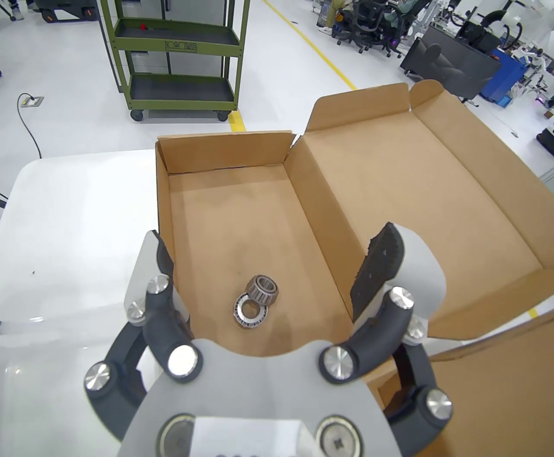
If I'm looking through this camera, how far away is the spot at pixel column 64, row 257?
approximately 0.245 m
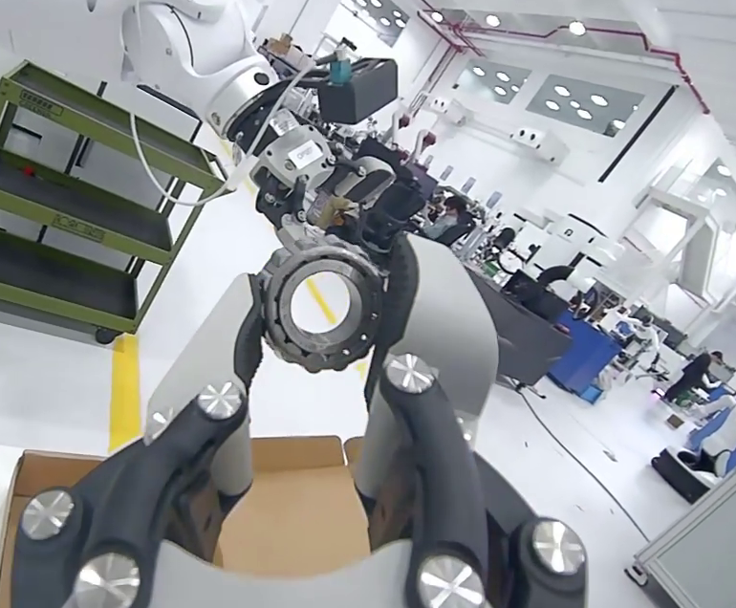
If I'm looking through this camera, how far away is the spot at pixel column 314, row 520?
approximately 0.579 m
